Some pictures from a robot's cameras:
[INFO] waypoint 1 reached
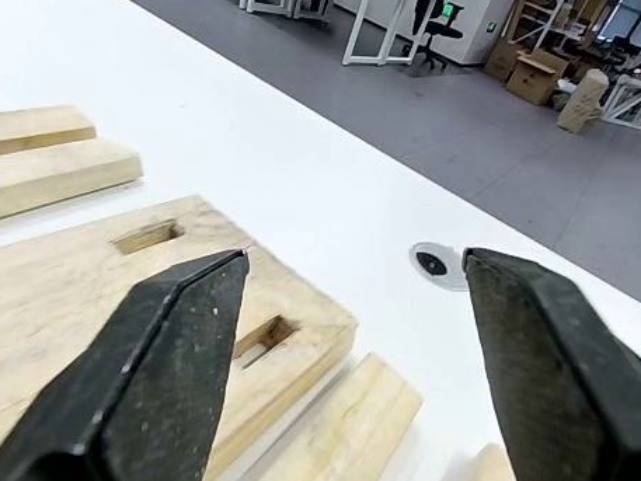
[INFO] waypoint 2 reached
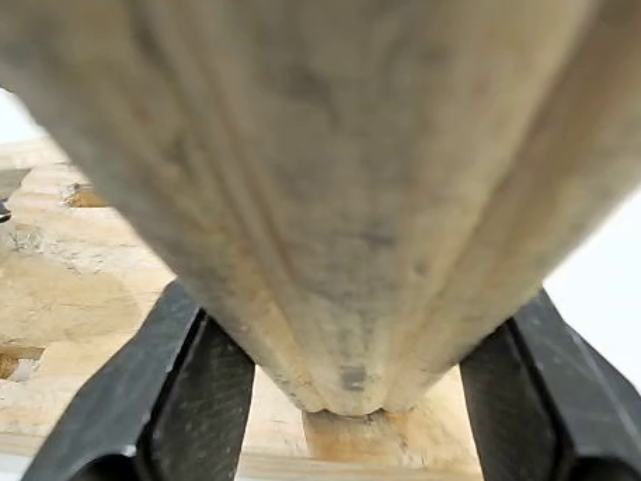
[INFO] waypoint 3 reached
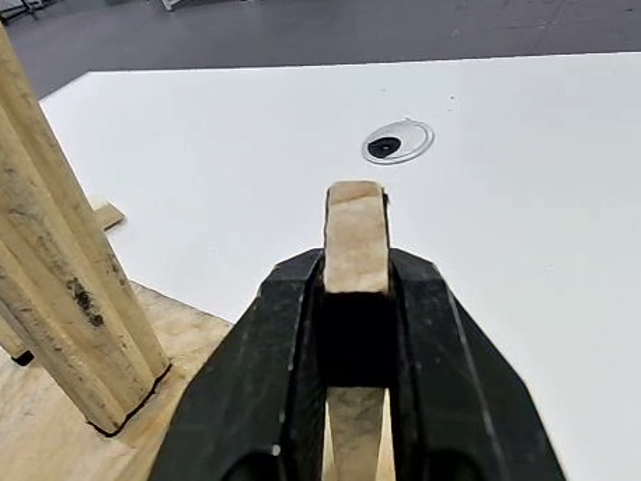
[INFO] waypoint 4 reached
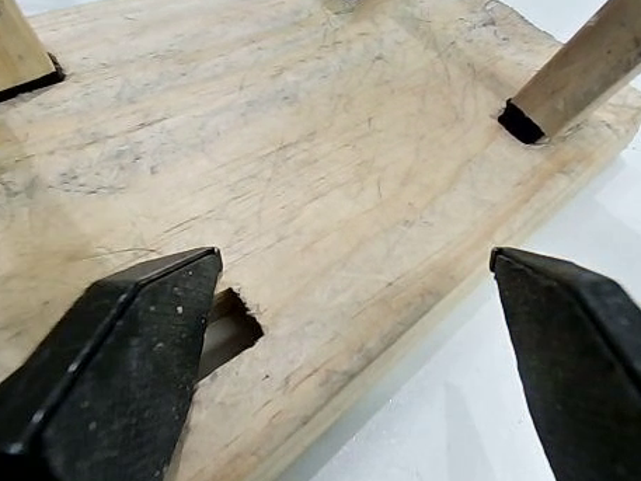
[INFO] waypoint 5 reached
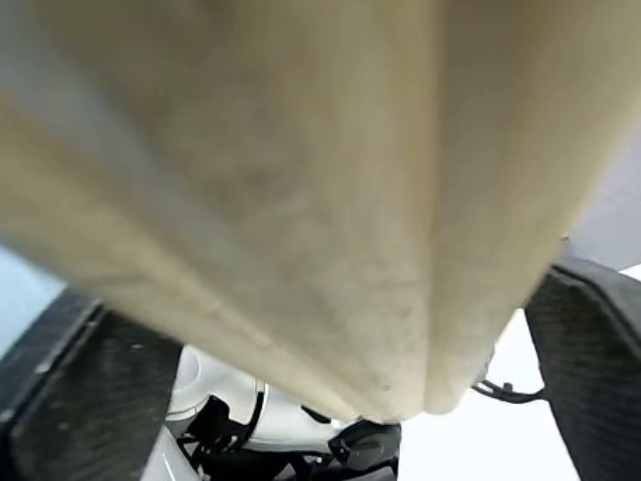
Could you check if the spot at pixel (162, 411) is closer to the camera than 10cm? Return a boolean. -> True
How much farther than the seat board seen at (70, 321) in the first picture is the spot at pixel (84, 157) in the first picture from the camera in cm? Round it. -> The spot at pixel (84, 157) in the first picture sits 10cm further back.
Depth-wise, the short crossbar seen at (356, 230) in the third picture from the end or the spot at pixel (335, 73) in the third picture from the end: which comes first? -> It's the short crossbar seen at (356, 230) in the third picture from the end.
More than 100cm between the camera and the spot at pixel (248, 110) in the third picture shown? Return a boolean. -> False
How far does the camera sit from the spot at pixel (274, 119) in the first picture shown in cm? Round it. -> 47cm or so.
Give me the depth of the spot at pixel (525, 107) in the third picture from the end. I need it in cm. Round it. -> Around 31cm.
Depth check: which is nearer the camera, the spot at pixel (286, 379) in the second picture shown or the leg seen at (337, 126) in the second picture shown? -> The leg seen at (337, 126) in the second picture shown is in front.
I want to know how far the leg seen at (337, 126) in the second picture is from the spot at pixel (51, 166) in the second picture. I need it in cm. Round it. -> Best guess: 24cm.
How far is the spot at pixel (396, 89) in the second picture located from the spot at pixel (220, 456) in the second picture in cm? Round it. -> Approximately 6cm.
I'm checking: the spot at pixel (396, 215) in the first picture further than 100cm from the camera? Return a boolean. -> False
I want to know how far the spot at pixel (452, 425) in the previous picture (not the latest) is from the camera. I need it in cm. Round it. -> 12cm from the camera.
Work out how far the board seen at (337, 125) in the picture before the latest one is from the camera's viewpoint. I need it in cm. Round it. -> That's 14cm.
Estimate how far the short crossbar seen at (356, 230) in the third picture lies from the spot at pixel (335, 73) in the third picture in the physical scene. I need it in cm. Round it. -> Roughly 41cm.
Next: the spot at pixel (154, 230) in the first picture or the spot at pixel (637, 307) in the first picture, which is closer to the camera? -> The spot at pixel (154, 230) in the first picture.
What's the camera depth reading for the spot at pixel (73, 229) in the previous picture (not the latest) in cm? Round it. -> Approximately 11cm.
